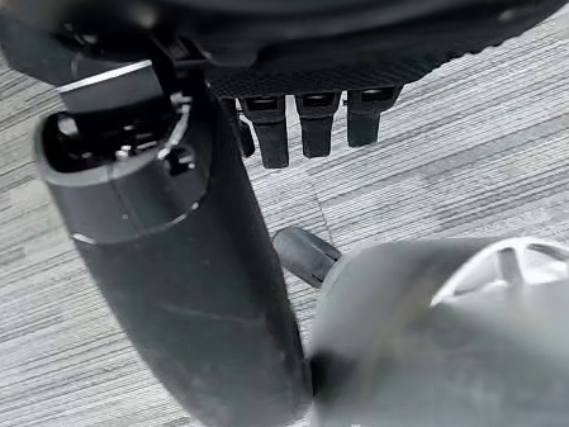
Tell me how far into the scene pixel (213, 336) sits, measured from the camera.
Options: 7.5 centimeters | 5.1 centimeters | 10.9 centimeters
7.5 centimeters

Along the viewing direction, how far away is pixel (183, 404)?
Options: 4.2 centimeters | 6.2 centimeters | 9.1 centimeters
9.1 centimeters

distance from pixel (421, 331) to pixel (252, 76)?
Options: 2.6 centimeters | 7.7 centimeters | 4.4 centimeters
7.7 centimeters

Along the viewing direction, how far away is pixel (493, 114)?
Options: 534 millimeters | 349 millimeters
534 millimeters

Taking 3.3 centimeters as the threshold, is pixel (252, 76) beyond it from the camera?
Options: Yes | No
Yes

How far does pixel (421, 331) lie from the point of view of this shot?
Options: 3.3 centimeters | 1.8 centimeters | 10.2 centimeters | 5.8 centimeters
10.2 centimeters

